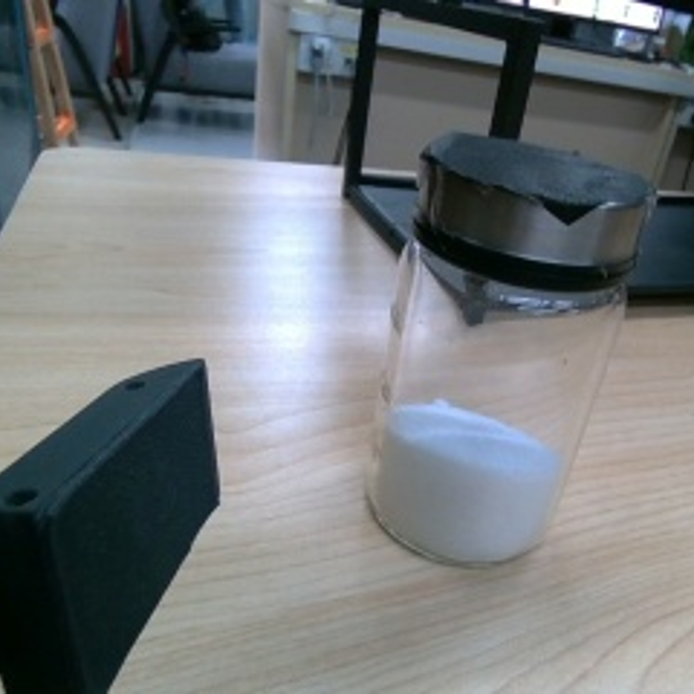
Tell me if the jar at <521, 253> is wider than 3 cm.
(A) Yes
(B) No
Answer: A
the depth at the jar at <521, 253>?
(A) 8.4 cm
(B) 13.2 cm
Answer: B
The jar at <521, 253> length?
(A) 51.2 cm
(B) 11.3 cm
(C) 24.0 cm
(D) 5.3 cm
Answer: B
